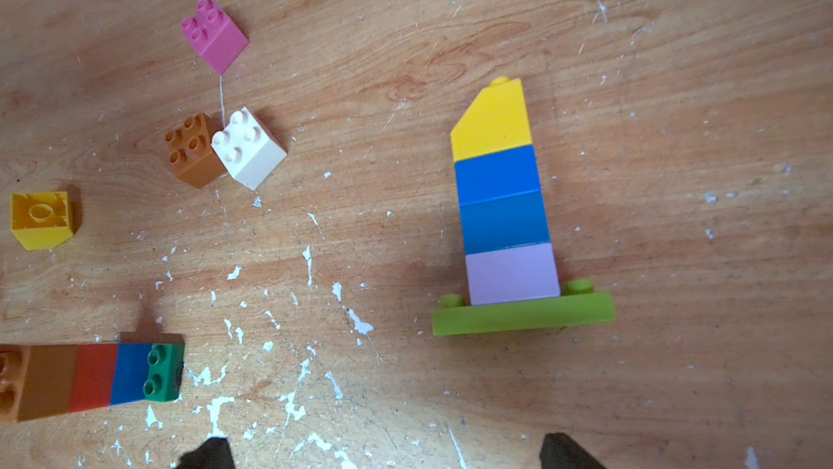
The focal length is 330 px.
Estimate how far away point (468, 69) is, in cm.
18.3
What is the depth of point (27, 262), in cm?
27.5
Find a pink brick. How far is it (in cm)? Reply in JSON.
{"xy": [212, 33], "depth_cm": 22.5}
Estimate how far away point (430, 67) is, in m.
0.19
